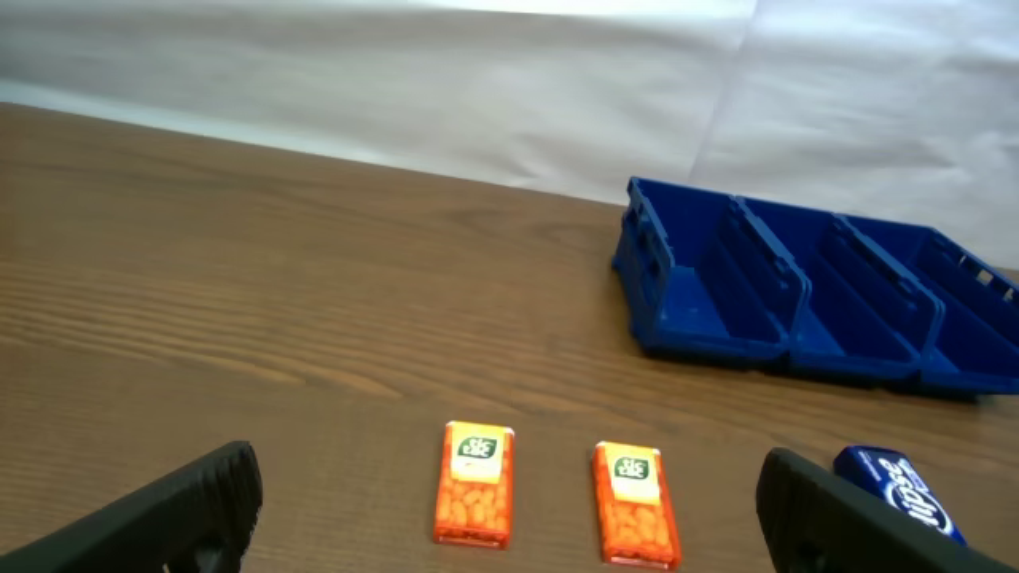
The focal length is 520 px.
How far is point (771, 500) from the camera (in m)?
0.088
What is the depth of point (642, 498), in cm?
26.9
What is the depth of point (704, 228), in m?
0.470
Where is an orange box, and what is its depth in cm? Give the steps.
Location: (475, 478)
Edges: (440, 481), (511, 488)
Apparent span = √((511 − 440)² + (488 − 481)²) = 71 px
True span ≈ 3.6 cm
Depth = focal length × true span / apparent span = 520 × 3.6 / 71 = 26.4 cm
